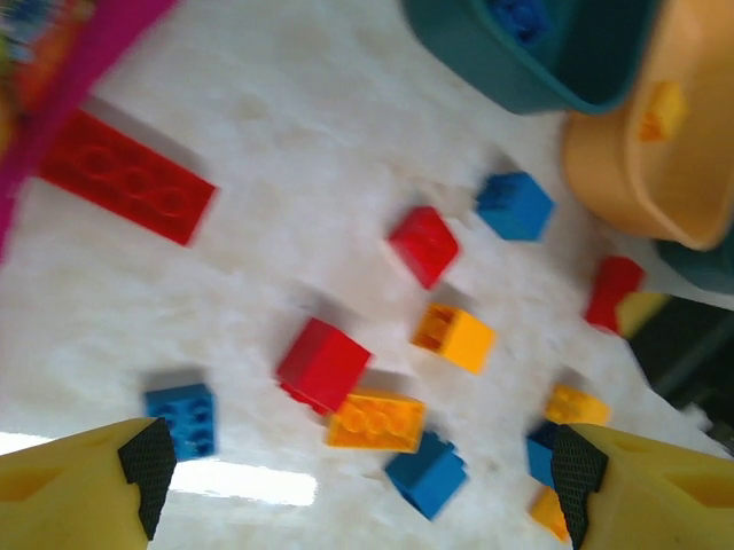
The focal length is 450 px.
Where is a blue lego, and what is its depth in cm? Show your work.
Position in the image: (187, 406)
Opposite edges: (176, 387), (189, 459)
Size in the image = √((189 - 176)² + (459 - 387)²) = 73 px
Physical size ≈ 3.5 cm
Depth = focal length × physical size / size in the image = 450 × 3.5 / 73 = 21.6 cm
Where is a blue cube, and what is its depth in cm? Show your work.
Position in the image: (513, 203)
Opposite edges: (484, 188), (545, 224)
Size in the image = √((545 - 484)² + (224 - 188)²) = 71 px
Physical size ≈ 4.8 cm
Depth = focal length × physical size / size in the image = 450 × 4.8 / 71 = 30.4 cm
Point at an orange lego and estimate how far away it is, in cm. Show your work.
Position in the image: (375, 421)
Opposite edges: (373, 449), (379, 392)
Size in the image = √((379 - 373)² + (449 - 392)²) = 57 px
Physical size ≈ 3.5 cm
Depth = focal length × physical size / size in the image = 450 × 3.5 / 57 = 27.6 cm
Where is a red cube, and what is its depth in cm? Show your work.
Position in the image: (322, 367)
Opposite edges: (291, 348), (353, 387)
Size in the image = √((353 - 291)² + (387 - 348)²) = 73 px
Physical size ≈ 4.1 cm
Depth = focal length × physical size / size in the image = 450 × 4.1 / 73 = 25.3 cm
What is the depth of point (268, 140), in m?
0.240
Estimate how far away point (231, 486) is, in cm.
24.8
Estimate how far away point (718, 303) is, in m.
0.526
